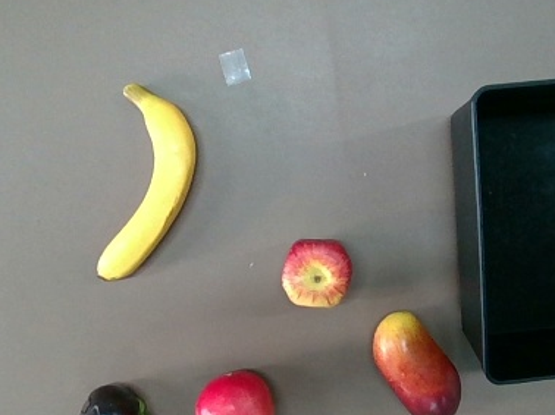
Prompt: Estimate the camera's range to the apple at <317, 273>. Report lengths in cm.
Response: Roughly 52 cm

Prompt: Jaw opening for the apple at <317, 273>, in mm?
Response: Roughly 63 mm

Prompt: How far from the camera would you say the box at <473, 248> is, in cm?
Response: Roughly 49 cm

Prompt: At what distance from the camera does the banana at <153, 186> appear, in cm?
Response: Roughly 53 cm

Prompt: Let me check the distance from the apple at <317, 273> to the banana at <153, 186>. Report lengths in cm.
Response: Roughly 17 cm

